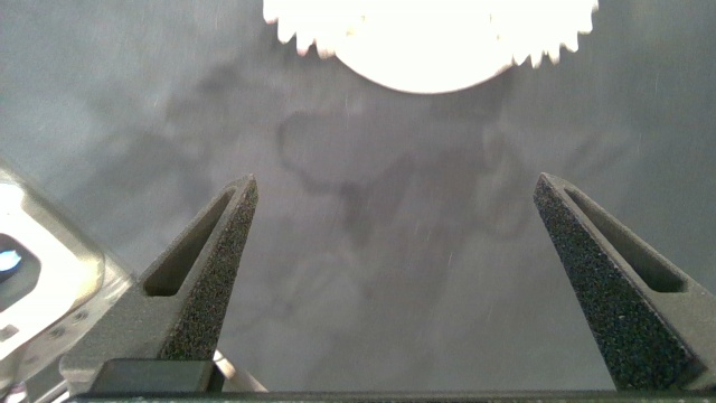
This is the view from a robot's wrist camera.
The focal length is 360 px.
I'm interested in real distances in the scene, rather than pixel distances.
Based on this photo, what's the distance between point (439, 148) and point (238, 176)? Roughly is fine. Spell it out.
Thirteen centimetres
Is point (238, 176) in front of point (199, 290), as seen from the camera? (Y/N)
N
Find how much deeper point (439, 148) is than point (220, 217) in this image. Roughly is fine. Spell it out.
Twelve centimetres
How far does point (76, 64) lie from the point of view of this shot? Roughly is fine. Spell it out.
Twenty-one centimetres
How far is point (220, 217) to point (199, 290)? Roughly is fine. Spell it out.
Three centimetres
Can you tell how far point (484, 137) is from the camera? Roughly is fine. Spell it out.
Twenty-two centimetres
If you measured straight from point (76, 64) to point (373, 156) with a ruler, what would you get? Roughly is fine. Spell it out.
Eighteen centimetres
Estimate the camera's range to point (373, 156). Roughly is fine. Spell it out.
Twenty-three centimetres
